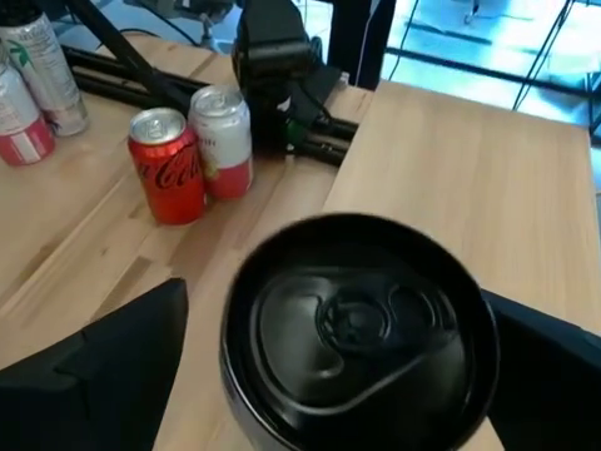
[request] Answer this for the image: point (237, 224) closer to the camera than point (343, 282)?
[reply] no
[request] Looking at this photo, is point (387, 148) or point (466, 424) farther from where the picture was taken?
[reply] point (387, 148)
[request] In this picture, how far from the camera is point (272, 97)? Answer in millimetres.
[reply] about 512 mm
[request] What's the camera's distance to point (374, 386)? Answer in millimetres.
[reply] about 83 mm
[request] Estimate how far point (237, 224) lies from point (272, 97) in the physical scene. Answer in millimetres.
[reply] about 170 mm
